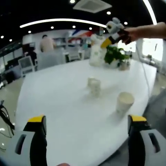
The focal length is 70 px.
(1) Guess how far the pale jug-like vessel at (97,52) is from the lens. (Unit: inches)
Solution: Looks like 10.9 inches.
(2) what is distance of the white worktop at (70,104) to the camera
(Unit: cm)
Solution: Maybe 37.3 centimetres.
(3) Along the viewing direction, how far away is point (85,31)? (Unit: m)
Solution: Roughly 4.746 metres.
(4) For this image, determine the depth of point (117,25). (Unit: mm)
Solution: The depth is 231 millimetres.
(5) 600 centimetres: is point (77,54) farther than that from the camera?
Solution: Nope.
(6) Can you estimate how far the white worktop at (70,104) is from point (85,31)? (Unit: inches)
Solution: Estimated: 237.0 inches.
